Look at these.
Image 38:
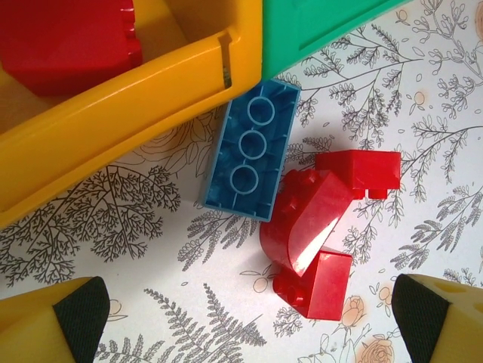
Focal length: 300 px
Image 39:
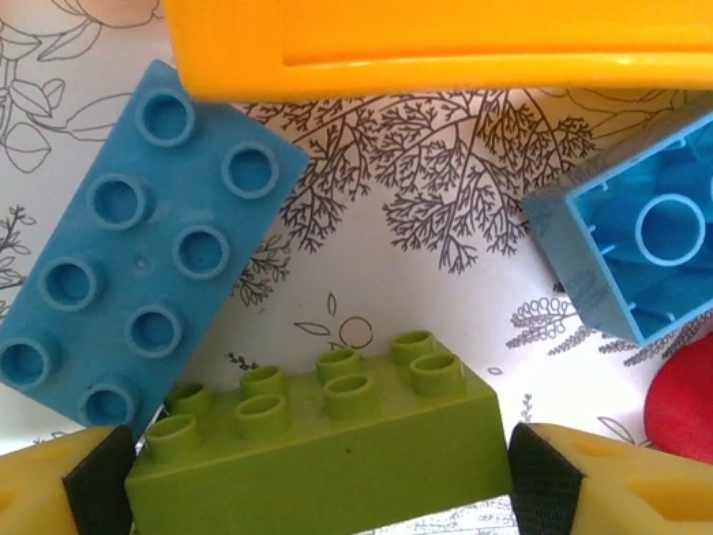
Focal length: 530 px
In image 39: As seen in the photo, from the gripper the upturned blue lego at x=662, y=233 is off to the right.
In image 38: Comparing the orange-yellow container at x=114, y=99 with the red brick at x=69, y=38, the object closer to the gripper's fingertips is the orange-yellow container.
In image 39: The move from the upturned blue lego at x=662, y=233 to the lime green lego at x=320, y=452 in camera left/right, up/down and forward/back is 6.6 centimetres to the left, 3.6 centimetres down and 1.5 centimetres back.
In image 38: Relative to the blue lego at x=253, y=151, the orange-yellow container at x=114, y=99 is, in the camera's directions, 4.6 centimetres to the left, 1.3 centimetres up and 4.1 centimetres back.
